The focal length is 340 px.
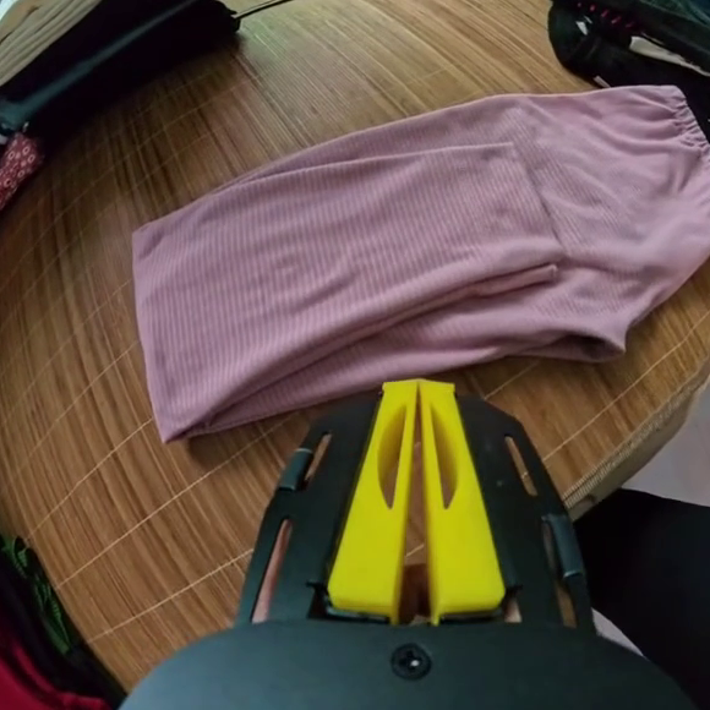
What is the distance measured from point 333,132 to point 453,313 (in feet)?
0.900

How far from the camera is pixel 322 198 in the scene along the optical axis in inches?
13.03

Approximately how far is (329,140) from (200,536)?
463 millimetres

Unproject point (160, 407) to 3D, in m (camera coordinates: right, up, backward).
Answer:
(-0.188, -0.045, -0.305)

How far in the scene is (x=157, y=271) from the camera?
1.119 ft

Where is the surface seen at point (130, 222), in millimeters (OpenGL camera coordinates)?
(-294, 175, -387)

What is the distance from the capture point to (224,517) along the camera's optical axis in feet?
1.024

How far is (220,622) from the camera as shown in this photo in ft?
0.953

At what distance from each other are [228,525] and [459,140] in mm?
482

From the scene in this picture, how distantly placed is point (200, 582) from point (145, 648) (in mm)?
158

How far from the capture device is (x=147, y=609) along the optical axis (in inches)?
11.81

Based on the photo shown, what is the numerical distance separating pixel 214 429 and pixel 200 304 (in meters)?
0.119

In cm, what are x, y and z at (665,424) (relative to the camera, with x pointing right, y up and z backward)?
(35.5, -7.2, -28.7)

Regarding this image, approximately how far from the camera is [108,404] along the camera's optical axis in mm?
347

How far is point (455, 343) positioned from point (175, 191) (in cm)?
38.4

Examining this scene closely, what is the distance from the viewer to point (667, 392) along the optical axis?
285 millimetres

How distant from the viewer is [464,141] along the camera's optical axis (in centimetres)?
34.4

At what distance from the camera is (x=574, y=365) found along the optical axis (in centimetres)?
30.4
